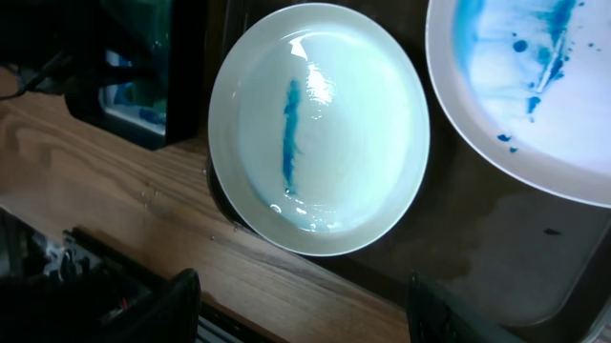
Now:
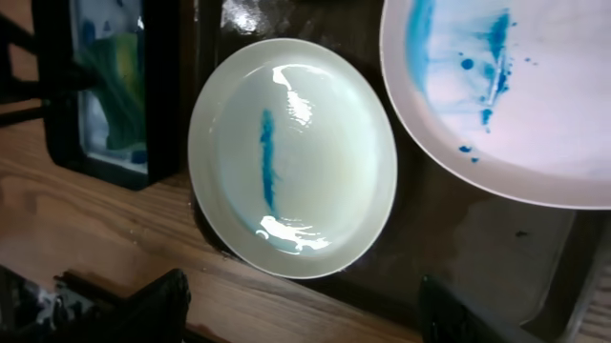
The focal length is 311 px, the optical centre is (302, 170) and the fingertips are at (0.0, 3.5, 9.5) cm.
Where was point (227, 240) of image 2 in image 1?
[241, 211]
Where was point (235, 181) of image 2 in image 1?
[253, 151]
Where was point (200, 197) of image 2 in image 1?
[216, 165]
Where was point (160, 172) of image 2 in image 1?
[178, 135]
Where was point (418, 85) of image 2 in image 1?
[462, 66]
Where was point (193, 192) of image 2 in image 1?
[210, 160]
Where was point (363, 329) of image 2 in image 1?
[370, 311]
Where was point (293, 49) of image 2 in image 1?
[330, 15]
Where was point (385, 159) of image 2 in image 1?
[416, 143]
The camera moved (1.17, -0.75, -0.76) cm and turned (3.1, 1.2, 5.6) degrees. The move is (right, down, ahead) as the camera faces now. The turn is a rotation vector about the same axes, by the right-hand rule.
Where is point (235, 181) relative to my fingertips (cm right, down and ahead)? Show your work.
In image 1: (253, 151)
Lens distortion: small
Corrected for the turn = (253, 151) rotated by (-3.1, -1.2, -5.6) degrees = (246, 173)
Parallax in x = 246 - 235 = 11 px
Pixels from centre = 246 - 302 = -56 px
Depth = (focal length × move right - pixels from centre × move ahead) / parallax = (311 × 1.17 - (-56) × (-0.76)) / 11 = (363.87 - 42.56) / 11 = 321.31 / 11 = 29.2 cm
Right of the camera = (x - centre x) × depth / focal length = (235 - 302) × 29.2 / 311 = -6.3 cm
Down from the camera = (y - centre y) × depth / focal length = (181 - 170) × 29.2 / 311 = 1.0 cm
Offset = (right, down, depth) - fingertips = (-6.3, 1.0, 29.2) - (0.0, 3.5, 9.5) = (-6.3, -2.5, 19.7) cm
Between the fingers? no
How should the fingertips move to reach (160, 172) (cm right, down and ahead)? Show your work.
In image 1: (178, 135)
Lens distortion: small
Corrected for the turn = (178, 135) rotated by (-3.1, -1.2, -5.6) degrees = (169, 164)
Parallax in x = 169 - 160 = 9 px, too small to triangulate
Estimated depth ≈ 29.0 cm
Right of the camera = (x - centre x) × depth / focal length = (160 - 302) × 29.0 / 311 = -13.2 cm
Down from the camera = (y - centre y) × depth / focal length = (172 - 170) × 29.0 / 311 = 0.2 cm
Offset = (right, down, depth) - fingertips = (-13.2, 0.2, 29.0) - (0.0, 3.5, 9.5) = (-13.2, -3.3, 19.5) cm
Between the fingers? no
